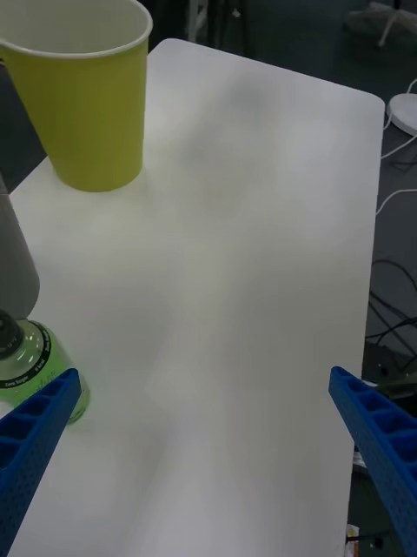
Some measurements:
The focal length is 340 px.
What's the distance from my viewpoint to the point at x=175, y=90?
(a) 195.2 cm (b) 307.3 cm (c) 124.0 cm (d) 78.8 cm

d

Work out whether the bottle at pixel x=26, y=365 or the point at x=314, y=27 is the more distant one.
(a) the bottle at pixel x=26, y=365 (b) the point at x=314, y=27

b

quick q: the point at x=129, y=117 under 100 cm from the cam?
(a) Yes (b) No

a

